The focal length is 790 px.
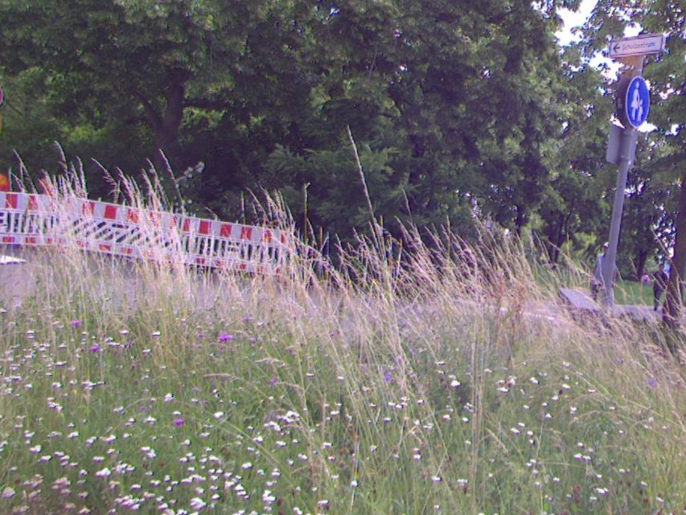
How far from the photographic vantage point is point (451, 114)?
61.5 feet

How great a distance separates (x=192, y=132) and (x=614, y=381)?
1619 centimetres

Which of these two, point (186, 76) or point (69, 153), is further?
point (69, 153)

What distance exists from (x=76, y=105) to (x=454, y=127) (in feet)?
33.4

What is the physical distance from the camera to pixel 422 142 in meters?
18.1

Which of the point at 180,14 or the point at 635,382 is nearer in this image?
the point at 635,382

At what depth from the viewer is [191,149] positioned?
69.0ft

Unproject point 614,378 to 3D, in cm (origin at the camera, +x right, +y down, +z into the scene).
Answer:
(199, 88, 564)

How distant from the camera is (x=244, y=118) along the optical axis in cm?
2053

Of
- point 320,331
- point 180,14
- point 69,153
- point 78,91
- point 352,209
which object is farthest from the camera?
point 78,91

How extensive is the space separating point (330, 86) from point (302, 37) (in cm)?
390

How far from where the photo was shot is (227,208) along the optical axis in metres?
17.7

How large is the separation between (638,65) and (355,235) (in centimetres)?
1078

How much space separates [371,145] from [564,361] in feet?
39.3

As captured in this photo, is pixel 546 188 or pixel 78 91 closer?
pixel 546 188

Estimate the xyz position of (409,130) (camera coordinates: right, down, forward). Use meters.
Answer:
(1.55, -2.80, 18.33)

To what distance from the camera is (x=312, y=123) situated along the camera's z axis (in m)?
18.1

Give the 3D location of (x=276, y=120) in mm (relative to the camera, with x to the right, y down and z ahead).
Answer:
(-1374, -2860, 17827)

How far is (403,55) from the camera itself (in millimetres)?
17937

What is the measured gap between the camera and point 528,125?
60.2ft

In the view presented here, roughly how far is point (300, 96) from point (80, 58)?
6.06m

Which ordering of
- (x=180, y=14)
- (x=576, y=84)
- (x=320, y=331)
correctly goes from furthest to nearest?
(x=576, y=84)
(x=180, y=14)
(x=320, y=331)

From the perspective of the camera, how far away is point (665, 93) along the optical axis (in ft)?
40.7
